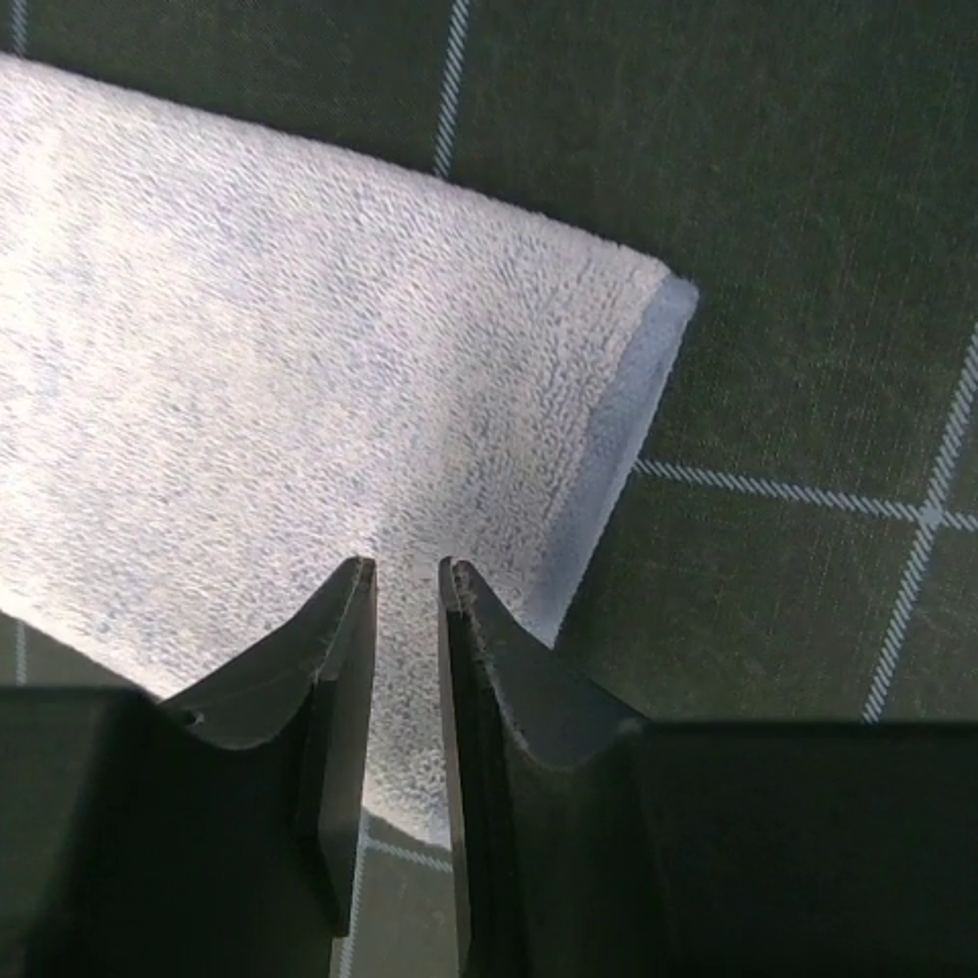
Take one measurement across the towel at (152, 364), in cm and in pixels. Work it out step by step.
True size ~ 12.8 cm
Edge pixels: (52, 634), (243, 122)
Size in the image = sqrt((243 - 52)**2 + (634 - 122)**2) = 546 px
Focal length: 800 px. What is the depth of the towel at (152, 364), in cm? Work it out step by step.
Depth = focal length * true size / size in the image = 800 * 12.8 / 546 = 18.8 cm
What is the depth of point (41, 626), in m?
0.20
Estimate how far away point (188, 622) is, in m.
0.18
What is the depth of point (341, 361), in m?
0.17
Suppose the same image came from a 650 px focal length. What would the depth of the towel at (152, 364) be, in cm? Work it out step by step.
Depth = focal length * true size / size in the image = 650 * 12.8 / 546 = 15.2 cm
